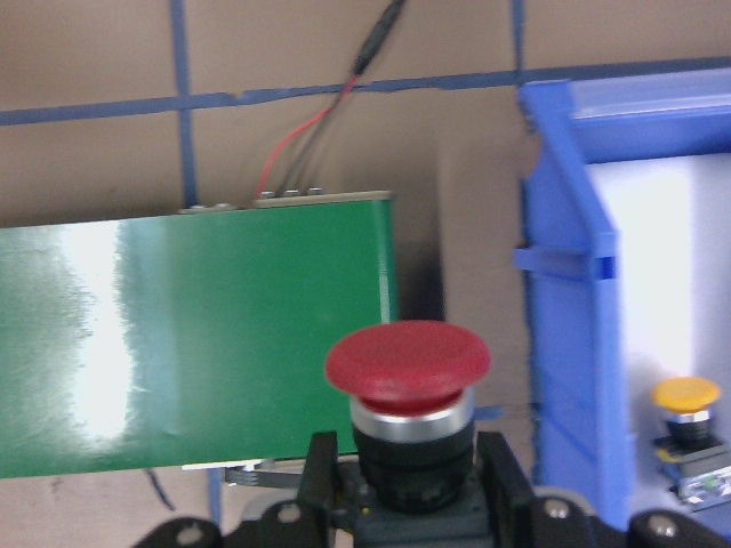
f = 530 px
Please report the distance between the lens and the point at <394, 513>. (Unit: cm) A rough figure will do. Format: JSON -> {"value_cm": 12}
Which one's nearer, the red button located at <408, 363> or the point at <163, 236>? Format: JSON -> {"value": "red button located at <408, 363>"}
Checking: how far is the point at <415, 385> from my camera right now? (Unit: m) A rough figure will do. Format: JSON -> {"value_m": 0.12}
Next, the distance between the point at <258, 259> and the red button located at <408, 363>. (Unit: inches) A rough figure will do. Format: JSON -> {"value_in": 8}
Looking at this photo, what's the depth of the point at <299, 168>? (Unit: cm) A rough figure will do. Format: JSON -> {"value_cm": 38}
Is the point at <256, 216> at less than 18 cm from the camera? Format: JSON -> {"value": false}
